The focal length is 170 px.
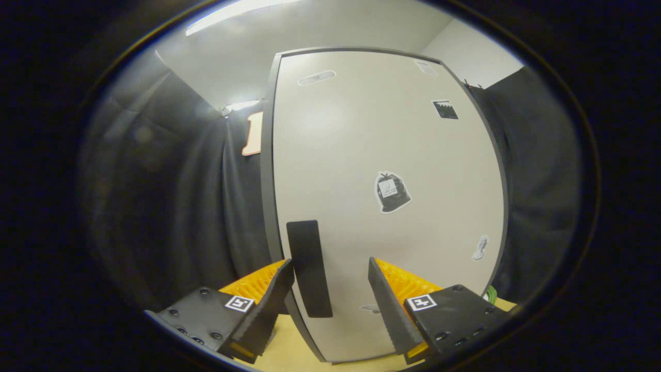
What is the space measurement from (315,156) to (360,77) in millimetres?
165

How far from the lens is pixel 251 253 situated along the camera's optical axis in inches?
26.63

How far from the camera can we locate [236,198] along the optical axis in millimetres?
727

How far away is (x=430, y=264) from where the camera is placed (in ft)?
0.55

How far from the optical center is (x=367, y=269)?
17.2 cm

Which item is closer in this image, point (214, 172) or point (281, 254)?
point (281, 254)

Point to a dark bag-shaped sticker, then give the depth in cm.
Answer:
(391, 192), 17.9 cm

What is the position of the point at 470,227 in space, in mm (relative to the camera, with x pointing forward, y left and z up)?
(173, -187, -54)

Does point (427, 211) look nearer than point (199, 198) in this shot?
Yes

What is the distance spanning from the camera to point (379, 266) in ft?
0.42

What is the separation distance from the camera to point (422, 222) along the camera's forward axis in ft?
0.58

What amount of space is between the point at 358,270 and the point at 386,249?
0.137 ft

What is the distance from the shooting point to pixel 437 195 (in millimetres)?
177

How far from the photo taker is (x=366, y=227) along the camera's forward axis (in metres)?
0.18

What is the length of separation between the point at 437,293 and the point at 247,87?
1.57m

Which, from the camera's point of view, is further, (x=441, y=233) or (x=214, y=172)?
(x=214, y=172)

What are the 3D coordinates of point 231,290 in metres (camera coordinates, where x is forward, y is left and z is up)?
(0.075, 0.066, -0.072)

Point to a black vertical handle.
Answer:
[308, 268]

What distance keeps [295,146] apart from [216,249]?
75.3cm
